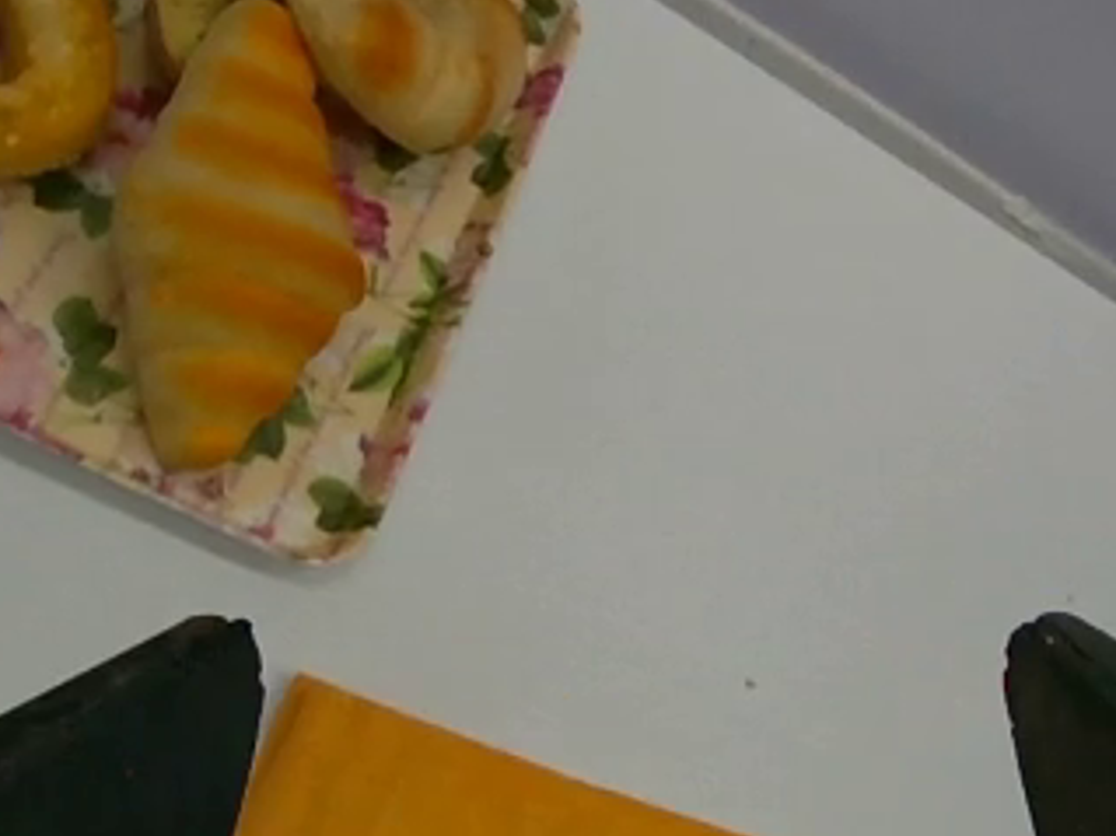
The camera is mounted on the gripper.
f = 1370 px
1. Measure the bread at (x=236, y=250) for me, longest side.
Somewhere around 11.4 centimetres.
